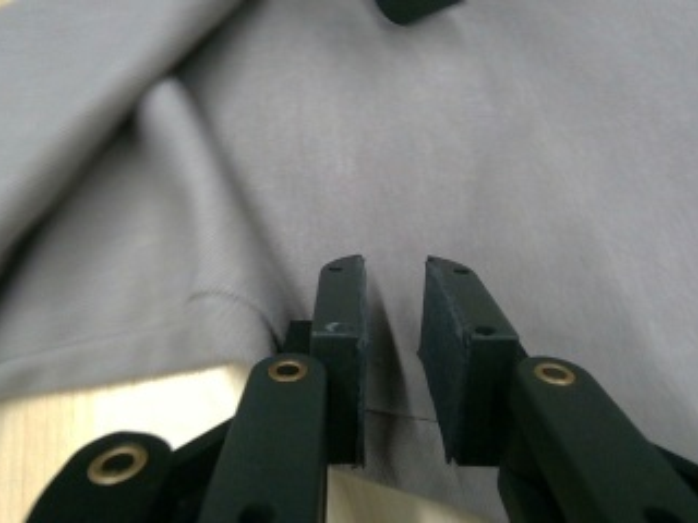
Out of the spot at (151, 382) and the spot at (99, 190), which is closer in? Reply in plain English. Of the spot at (151, 382) and the spot at (99, 190), the camera is closer to the spot at (151, 382).
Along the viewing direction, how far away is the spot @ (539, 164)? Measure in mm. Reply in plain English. The camera is separated from the spot @ (539, 164) by 136 millimetres.
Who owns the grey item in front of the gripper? The photo doesn't show who owns it, so I can't tell.
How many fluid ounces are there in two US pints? There are 32 US fluid ounces in two US pints.
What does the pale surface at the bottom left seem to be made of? Light-coloured wood
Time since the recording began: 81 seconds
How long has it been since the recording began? 81 seconds
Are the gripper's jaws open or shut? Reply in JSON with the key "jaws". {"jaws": "open"}
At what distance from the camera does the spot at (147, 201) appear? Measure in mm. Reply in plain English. The spot at (147, 201) is at a depth of 120 millimetres.
